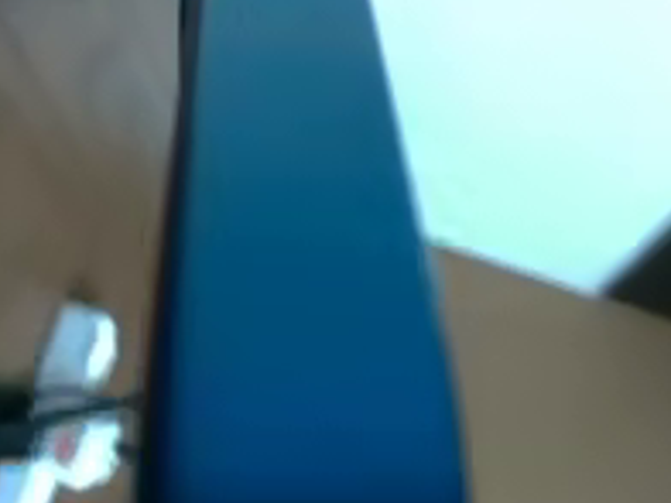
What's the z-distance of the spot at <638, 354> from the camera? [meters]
1.075 meters

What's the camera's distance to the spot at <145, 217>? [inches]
32.5 inches

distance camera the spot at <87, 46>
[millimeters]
604 millimeters

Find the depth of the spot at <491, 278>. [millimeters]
1105 millimeters

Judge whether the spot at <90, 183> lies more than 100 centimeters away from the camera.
no

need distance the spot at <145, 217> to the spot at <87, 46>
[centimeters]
23.8 centimeters

